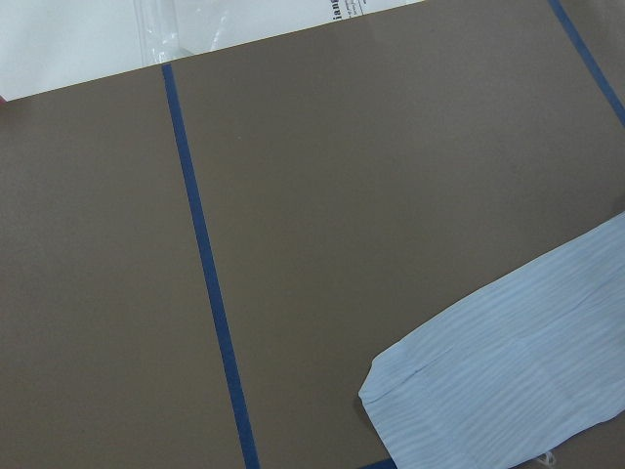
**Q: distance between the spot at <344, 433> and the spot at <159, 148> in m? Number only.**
0.291

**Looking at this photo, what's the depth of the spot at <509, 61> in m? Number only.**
0.441

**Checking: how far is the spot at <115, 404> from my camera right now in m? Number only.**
0.345

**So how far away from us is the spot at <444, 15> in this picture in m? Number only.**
0.462

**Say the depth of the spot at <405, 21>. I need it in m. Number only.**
0.460

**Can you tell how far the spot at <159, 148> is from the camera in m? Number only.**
0.417

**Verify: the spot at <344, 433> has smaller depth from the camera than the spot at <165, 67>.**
yep

